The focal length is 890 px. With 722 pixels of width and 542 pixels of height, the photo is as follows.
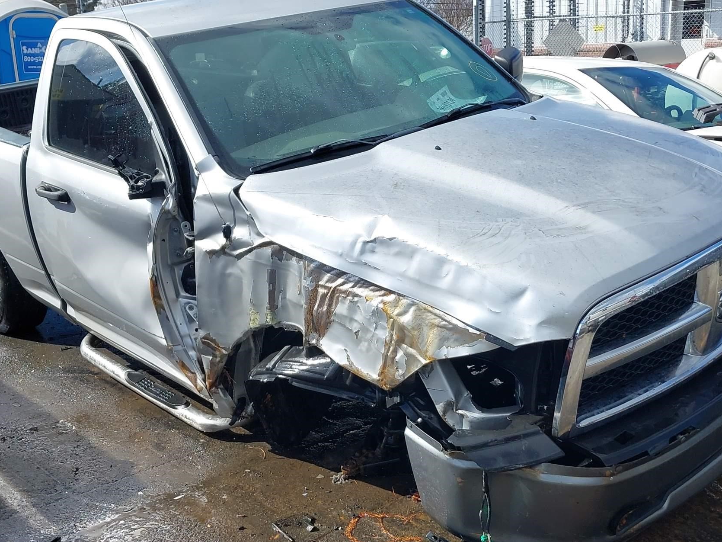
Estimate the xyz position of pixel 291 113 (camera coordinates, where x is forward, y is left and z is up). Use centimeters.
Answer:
(380, 30, 67)

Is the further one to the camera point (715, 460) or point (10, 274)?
point (10, 274)

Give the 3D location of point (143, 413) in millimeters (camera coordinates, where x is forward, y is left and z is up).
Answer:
(4842, 1189, -780)

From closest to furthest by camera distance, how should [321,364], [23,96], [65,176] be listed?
[321,364], [65,176], [23,96]

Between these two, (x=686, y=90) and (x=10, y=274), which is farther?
(x=686, y=90)

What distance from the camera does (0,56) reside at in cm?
1283

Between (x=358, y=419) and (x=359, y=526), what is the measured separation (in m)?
0.85

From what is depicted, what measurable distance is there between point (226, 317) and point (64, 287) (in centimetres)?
173

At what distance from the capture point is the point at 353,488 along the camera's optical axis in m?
3.84

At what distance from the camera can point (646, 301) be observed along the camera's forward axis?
277 centimetres

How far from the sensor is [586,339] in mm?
2548

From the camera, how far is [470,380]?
2.79 meters

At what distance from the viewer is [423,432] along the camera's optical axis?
276cm

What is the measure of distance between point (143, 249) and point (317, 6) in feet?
5.00

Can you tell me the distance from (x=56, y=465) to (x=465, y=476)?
8.06 feet

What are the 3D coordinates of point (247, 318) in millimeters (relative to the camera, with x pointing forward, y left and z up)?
(3347, 430, -179)

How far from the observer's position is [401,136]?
3697 millimetres

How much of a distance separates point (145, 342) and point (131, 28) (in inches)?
57.0

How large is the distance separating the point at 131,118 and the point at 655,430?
2.60 meters

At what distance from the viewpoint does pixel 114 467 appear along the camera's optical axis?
13.9 feet

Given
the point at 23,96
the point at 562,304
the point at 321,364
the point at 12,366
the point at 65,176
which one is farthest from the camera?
the point at 23,96

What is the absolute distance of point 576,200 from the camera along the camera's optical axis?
117 inches

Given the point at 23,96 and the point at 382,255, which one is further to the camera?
the point at 23,96
